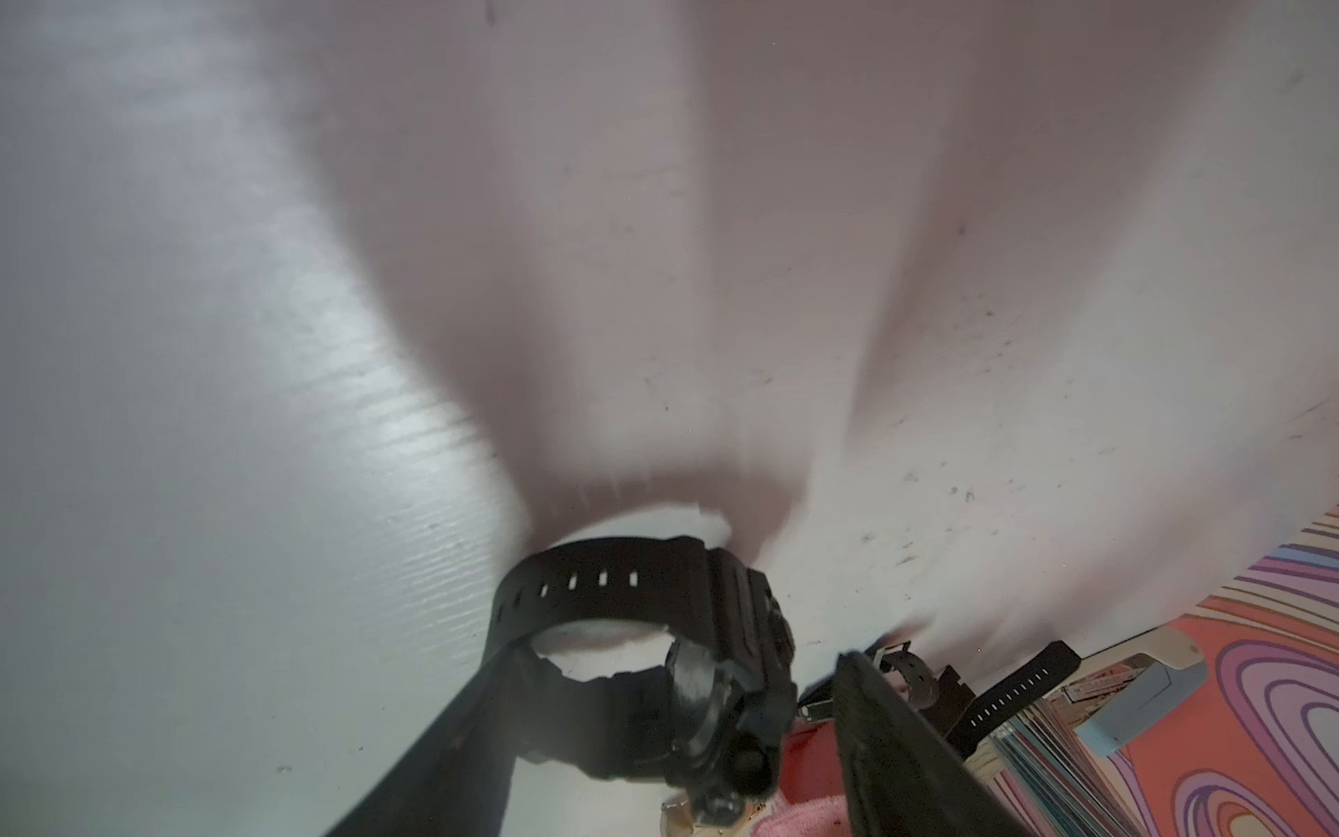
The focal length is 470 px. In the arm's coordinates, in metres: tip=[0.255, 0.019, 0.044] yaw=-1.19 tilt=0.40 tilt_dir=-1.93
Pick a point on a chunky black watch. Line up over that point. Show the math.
Chunky black watch: pixel (730, 653)
Where the gripper would land: (647, 585)
Gap right in the picture ≈ 0.017 m
Gap up in the picture ≈ -0.015 m
Picture right, in the arm's axes = (cos(yaw), sin(yaw)) = (cos(-1.19), sin(-1.19)) = (0.372, -0.928)
Picture up, in the arm's axes = (-sin(yaw), cos(yaw)) = (0.928, 0.372)
Move = gap right × picture right + gap up × picture up = 0.017 × (0.372, -0.928) + (-0.015) × (0.928, 0.372) = (-0.008, -0.021) m
Target = tip + move = (0.255, 0.019) + (-0.008, -0.021) = (0.247, -0.002) m
Length of the move = √((-0.008)² + (-0.021)²) = 0.022 m
Lined up already (within 0.02 m)? 0.022 ≥ 0.02, so no
